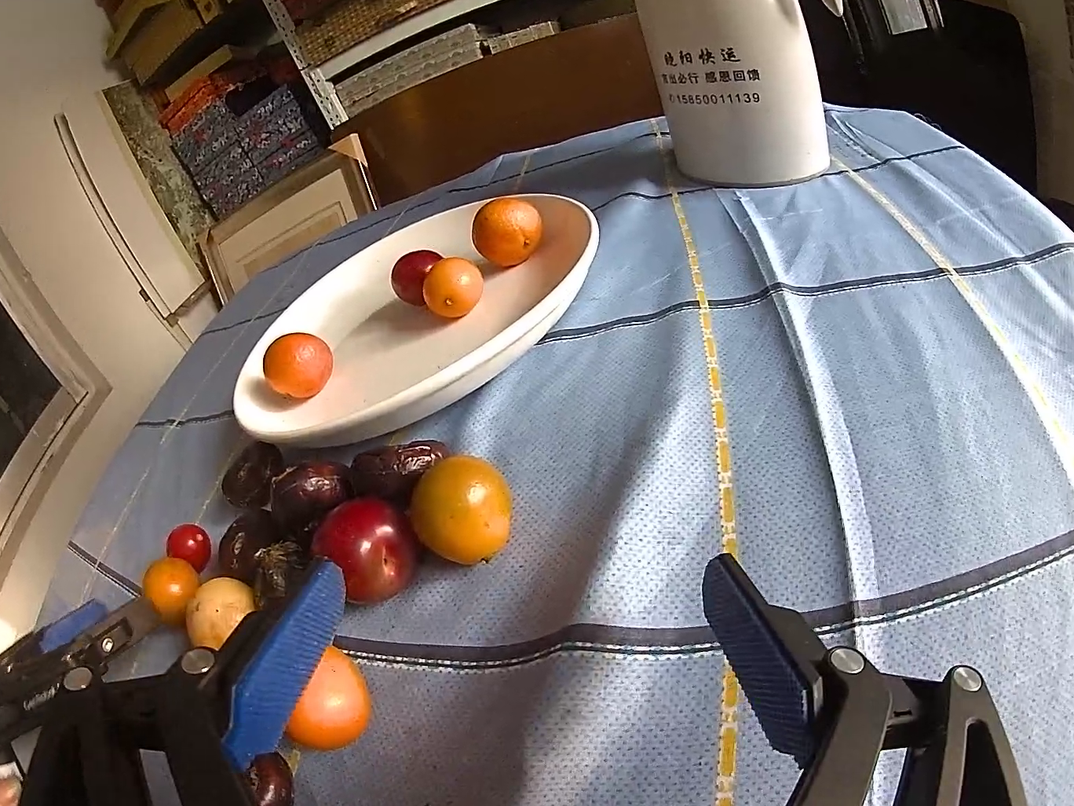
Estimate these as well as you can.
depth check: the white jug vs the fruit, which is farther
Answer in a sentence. Of the white jug and the fruit, the more distant from the viewpoint is the white jug.
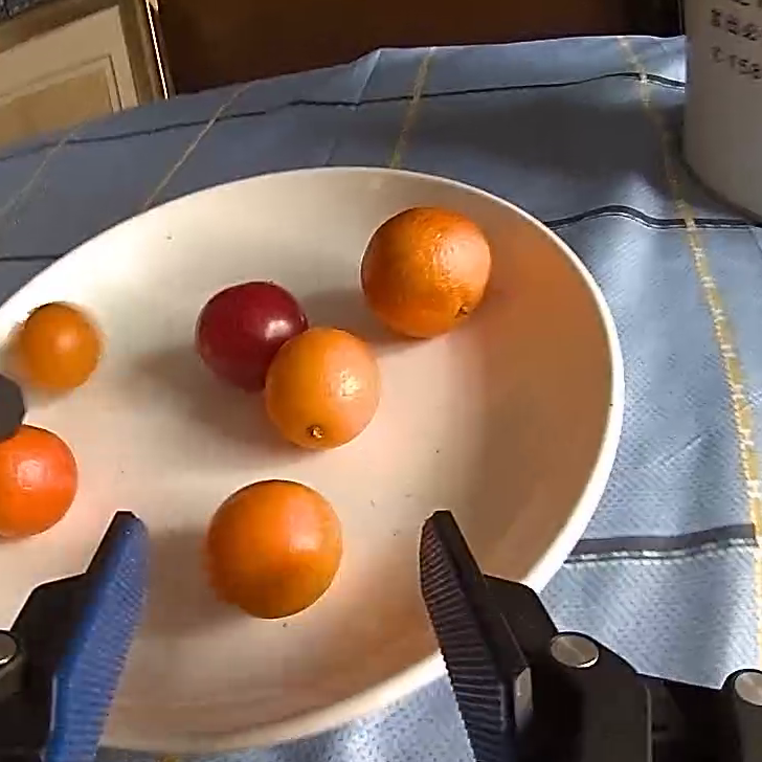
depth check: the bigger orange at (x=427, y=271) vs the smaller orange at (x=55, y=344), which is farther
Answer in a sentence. Of the bigger orange at (x=427, y=271) and the smaller orange at (x=55, y=344), the more distant from the viewpoint is the smaller orange.
